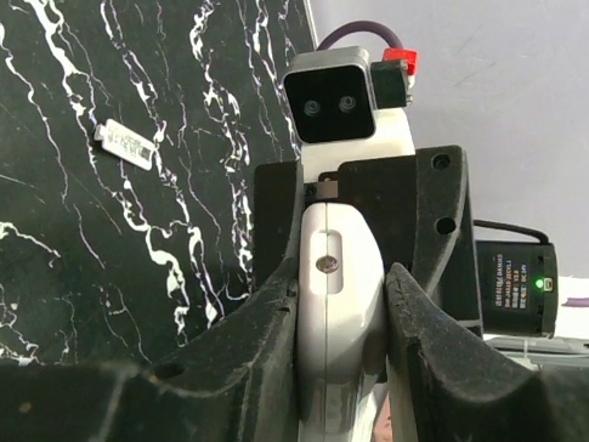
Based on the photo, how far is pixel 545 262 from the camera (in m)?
0.283

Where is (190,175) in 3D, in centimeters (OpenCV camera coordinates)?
(-9.5, -4.3, 49.9)

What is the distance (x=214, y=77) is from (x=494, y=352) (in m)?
0.493

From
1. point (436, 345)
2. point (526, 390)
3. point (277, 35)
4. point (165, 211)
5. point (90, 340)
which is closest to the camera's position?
point (526, 390)

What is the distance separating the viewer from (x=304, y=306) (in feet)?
0.374

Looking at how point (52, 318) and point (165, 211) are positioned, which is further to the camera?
point (165, 211)

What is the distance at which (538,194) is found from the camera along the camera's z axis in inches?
29.08

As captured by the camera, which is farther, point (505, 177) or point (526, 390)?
point (505, 177)

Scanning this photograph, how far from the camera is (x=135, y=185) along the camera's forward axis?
1.449 feet

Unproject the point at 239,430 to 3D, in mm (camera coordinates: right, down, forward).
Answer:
(-6, 24, 62)

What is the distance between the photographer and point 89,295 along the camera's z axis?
40.3 centimetres

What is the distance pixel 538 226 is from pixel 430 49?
1.021 ft

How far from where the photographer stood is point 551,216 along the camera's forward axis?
74.5 centimetres

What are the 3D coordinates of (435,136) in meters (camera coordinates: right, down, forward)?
(0.213, -0.127, 0.769)

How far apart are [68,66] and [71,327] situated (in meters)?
0.185

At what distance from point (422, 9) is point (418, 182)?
1.833 feet

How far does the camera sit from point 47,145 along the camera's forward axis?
1.228 ft

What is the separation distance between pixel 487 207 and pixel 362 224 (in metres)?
0.714

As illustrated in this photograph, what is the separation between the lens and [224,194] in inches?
21.37

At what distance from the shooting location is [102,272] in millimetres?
413

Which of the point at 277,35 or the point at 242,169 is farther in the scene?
the point at 277,35

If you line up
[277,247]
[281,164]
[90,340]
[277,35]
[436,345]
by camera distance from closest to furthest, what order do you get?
[436,345]
[277,247]
[281,164]
[90,340]
[277,35]

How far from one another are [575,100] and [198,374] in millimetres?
723
